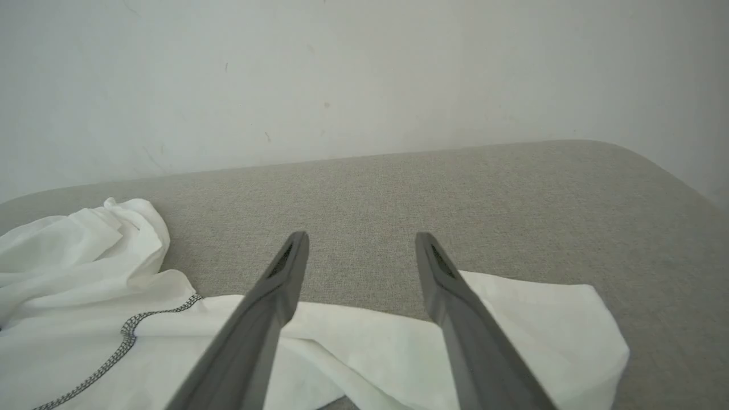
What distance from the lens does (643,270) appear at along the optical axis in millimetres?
197

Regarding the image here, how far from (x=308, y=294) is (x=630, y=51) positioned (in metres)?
0.552

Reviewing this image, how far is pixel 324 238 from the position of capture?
0.251 m

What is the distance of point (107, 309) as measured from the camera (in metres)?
0.213

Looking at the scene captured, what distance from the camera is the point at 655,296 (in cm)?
17.9

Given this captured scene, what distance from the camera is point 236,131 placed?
0.521m

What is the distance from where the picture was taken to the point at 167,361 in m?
0.175

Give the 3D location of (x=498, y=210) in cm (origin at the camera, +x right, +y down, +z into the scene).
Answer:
(12.8, 0.7, 26.1)

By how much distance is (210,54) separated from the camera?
43.9 cm

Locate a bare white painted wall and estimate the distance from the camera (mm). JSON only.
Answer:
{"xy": [341, 73], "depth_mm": 443}

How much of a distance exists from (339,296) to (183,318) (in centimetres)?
10.5

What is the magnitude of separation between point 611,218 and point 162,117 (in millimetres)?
672

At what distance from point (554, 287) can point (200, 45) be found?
54.4 centimetres

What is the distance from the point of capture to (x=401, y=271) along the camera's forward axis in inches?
8.38

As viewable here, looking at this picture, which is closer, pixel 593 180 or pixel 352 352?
pixel 352 352

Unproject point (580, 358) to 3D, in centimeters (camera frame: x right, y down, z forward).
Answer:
(11.9, 8.4, 14.8)

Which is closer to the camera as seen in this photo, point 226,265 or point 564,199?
point 226,265
